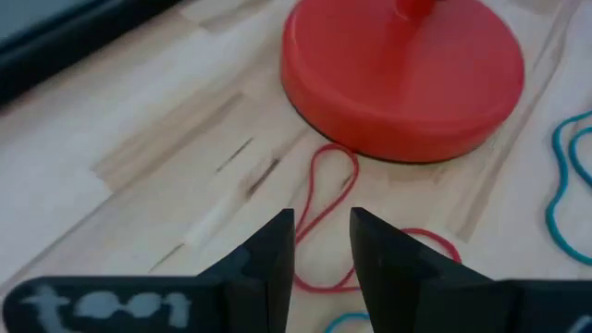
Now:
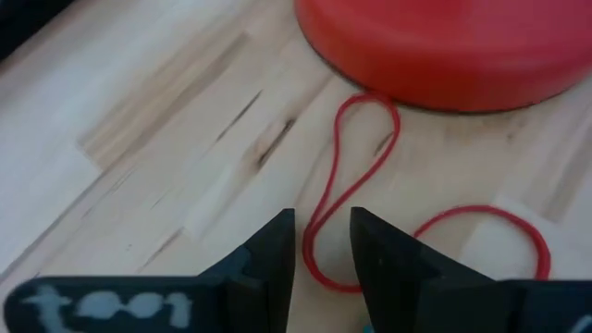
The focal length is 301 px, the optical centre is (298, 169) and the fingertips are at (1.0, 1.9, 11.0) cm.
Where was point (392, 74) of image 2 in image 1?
[352, 132]
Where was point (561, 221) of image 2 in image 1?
[470, 241]
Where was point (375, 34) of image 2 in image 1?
[340, 104]
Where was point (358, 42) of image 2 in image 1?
[328, 108]
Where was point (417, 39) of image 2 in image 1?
[369, 110]
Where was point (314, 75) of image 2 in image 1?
[294, 128]
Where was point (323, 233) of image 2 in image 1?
[300, 247]
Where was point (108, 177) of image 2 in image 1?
[118, 197]
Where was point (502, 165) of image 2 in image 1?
[431, 200]
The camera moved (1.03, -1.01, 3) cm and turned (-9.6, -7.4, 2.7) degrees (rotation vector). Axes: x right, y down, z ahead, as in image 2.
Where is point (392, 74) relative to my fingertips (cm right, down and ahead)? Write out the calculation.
In image 1: (352, 132)
Lens distortion: small
Corrected for the turn = (352, 132) rotated by (9.6, 7.4, -2.7) degrees = (393, 73)
Shift in x = 393 − 392 = 1 px, too small to triangulate
Estimated depth ≈ 10.6 cm
Right of the camera = (x − centre x) × depth / focal length = (392 − 298) × 10.6 / 301 = 3.3 cm
Down from the camera = (y − centre y) × depth / focal length = (74 − 169) × 10.6 / 301 = -3.3 cm
From the fingertips = (right, down, depth) − fingertips = (3.3, -3.3, 10.6) − (1.0, 1.9, 11.0) = (2.3, -5.2, -0.4) cm
Would closing now pinch that exact spot? no
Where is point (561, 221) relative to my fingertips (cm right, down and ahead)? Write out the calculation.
In image 1: (470, 241)
Lens distortion: small
Corrected for the turn = (470, 241) rotated by (9.6, 7.4, -2.7) degrees = (523, 184)
Shift in x = 523 − 561 = -38 px
Pixels from centre = 523 − 298 = 225 px
Depth = (focal length × move right − pixels from centre × move ahead) / shift = (301 × 1.03 − 225 × 3) / (-38) = (310.03 − 675) / (-38) = -364.97 / (-38) = 9.6 cm
Right of the camera ≈ 8.6 cm
Down from the camera ≈ 1.7 cm
From the fingertips = (right, down, depth) − fingertips = (8.6, 1.7, 9.6) − (1.0, 1.9, 11.0) = (7.6, -0.2, -1.4) cm
Would closing now pinch that exact spot? no
